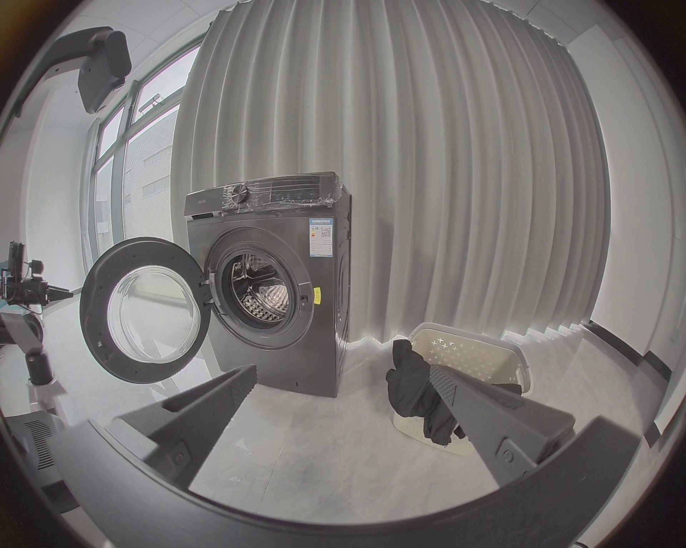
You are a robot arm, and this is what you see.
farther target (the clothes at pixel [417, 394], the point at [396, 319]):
the point at [396, 319]
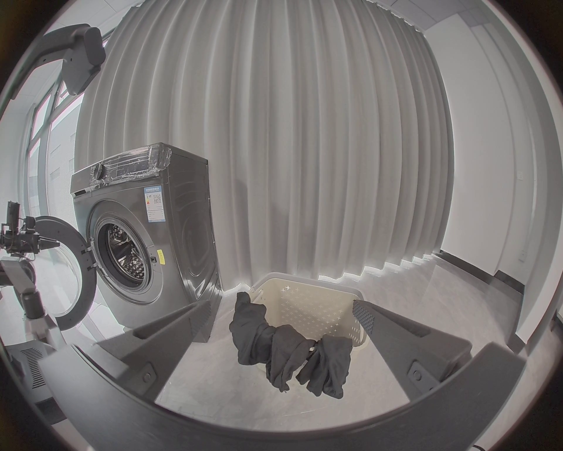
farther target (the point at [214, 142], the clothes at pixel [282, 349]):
the point at [214, 142]
